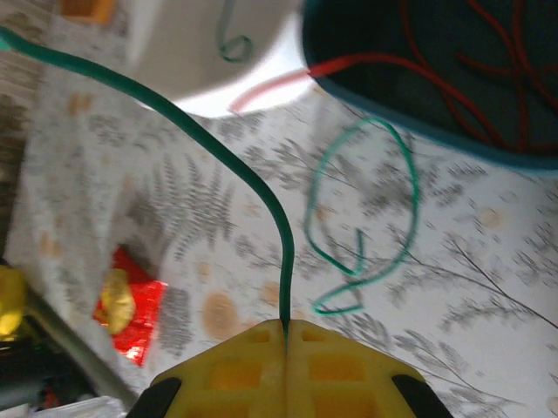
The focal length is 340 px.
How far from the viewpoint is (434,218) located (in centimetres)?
18.7

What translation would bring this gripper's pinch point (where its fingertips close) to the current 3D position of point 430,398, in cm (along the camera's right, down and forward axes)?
(2.4, -0.4, -3.7)

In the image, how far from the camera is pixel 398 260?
0.642ft

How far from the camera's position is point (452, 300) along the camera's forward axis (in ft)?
0.583

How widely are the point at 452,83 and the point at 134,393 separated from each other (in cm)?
37.1

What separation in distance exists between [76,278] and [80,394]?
131mm

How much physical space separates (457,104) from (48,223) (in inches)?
20.66

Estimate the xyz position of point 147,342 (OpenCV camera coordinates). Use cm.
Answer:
(-12.1, 12.1, 30.5)

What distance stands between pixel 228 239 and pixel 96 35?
37.0cm

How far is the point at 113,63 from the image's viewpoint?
1.350ft

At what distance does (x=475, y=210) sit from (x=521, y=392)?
3.45 inches

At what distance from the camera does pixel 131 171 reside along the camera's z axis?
0.366 metres

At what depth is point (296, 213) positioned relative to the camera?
239 millimetres

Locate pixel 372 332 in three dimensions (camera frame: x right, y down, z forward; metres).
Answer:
(0.054, 0.073, 0.200)

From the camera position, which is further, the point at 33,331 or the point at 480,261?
the point at 33,331

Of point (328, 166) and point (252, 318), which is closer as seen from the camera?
point (328, 166)

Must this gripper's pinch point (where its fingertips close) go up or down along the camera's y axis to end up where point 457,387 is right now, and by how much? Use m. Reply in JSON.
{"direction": "down", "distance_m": 0.056}

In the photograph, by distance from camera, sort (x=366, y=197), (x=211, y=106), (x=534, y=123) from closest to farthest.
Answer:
(x=534, y=123)
(x=366, y=197)
(x=211, y=106)

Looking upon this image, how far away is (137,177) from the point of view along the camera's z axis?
14.11 inches

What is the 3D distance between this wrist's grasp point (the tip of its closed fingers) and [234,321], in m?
0.181

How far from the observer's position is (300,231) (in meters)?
0.236

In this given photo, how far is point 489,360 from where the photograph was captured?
16.6cm

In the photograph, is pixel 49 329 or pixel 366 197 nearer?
pixel 366 197

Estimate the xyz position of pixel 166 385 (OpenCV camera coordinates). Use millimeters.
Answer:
(-21, 32, 61)

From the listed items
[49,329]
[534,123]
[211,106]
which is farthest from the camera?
[49,329]

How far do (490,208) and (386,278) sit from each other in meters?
0.066

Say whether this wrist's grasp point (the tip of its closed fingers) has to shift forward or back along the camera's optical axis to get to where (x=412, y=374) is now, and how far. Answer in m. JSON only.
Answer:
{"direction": "back", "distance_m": 0.030}
